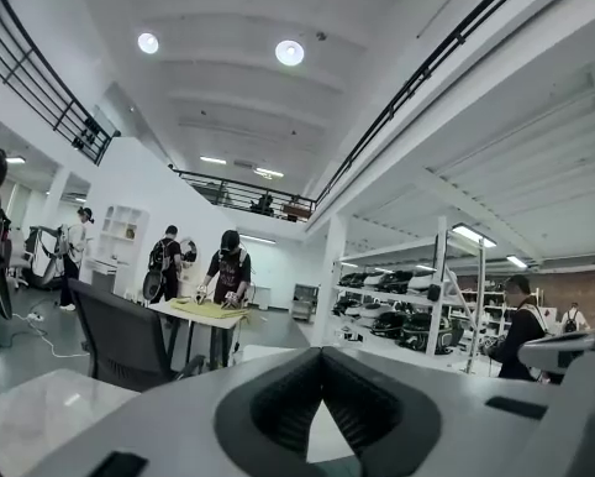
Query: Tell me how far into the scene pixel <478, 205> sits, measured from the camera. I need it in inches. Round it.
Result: 77 in.
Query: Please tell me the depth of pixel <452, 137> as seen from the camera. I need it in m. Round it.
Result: I'd say 1.09 m.
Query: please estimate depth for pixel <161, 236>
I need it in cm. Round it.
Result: Somewhere near 324 cm.
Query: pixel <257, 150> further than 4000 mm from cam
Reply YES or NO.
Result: YES
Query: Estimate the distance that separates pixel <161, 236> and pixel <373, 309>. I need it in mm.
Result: Looks like 3820 mm.
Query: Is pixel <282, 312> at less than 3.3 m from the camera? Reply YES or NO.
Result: NO
